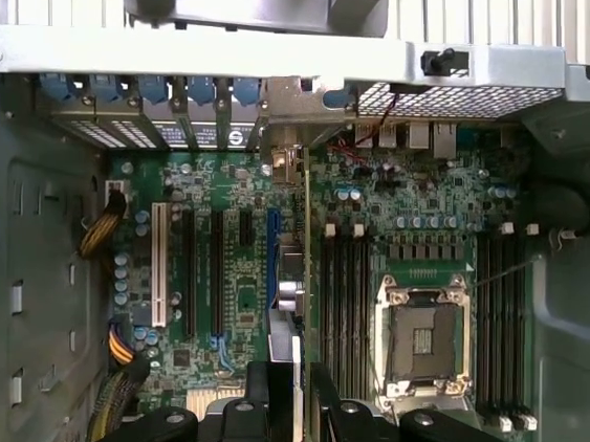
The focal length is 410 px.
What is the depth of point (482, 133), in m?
0.312
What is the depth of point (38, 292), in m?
0.193
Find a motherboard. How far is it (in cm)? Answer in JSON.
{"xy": [414, 326], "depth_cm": 31.1}
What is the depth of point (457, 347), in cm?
31.7
